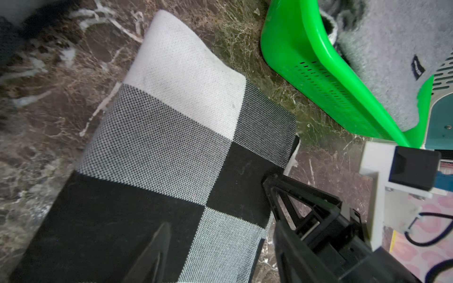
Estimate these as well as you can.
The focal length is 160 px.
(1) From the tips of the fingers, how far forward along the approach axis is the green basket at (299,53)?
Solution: 13.6 centimeters
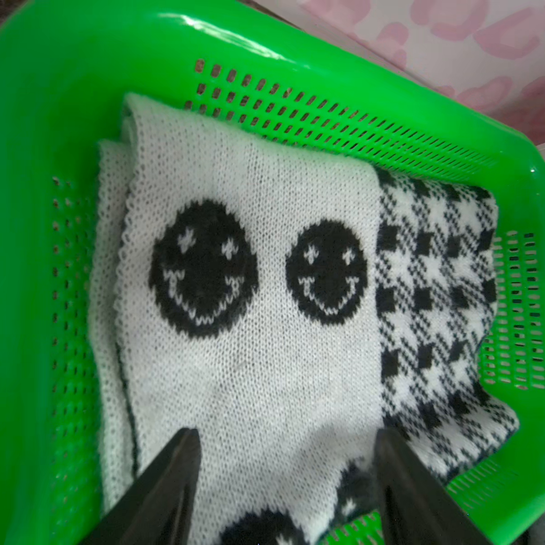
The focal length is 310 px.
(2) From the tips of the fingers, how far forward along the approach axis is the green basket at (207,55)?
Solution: 8.5 centimeters
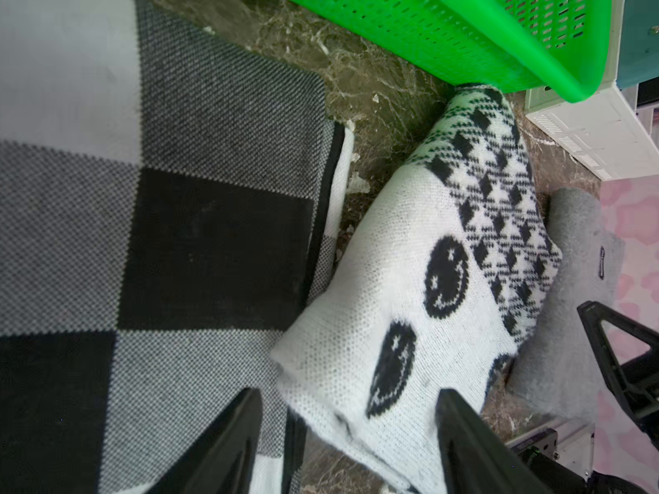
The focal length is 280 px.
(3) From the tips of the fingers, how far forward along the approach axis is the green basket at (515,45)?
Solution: 15.7 centimeters
